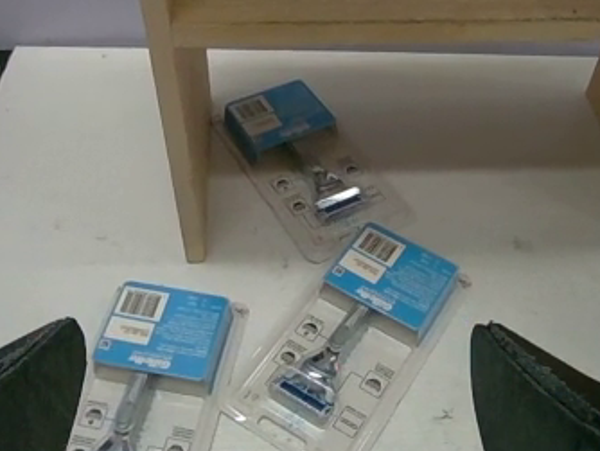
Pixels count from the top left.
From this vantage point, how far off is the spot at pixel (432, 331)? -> about 20.4 in
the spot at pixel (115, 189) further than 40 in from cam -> no
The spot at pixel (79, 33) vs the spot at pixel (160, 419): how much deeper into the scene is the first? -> about 10.5 in
